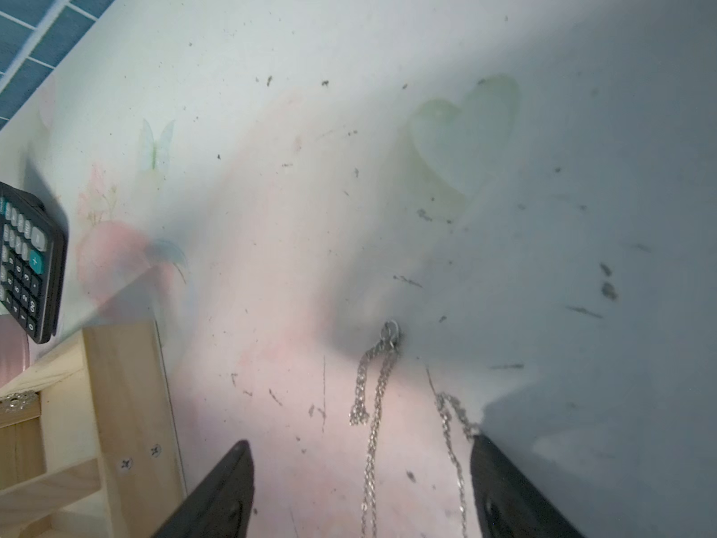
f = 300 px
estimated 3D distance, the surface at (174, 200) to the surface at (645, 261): 220 millimeters.
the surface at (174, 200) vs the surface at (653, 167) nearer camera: The surface at (653, 167).
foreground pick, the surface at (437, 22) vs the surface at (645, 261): The surface at (645, 261).
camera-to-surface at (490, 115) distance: 96 millimeters.
